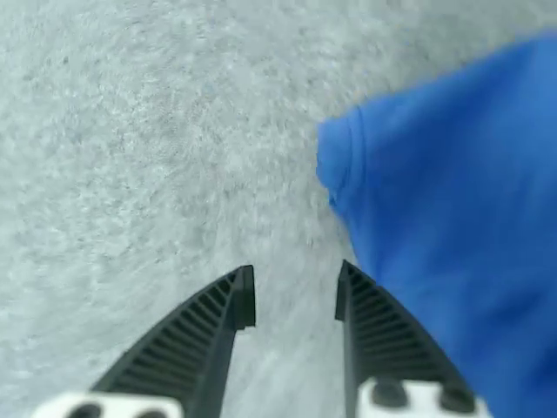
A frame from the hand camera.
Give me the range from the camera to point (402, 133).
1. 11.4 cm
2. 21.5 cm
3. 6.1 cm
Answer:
2
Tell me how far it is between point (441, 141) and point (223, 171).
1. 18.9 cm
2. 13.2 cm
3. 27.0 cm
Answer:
2
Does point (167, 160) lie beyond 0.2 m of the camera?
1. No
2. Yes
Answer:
2
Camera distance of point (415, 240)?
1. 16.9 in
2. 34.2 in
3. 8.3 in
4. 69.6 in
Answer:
3
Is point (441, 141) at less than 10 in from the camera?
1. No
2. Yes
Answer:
2
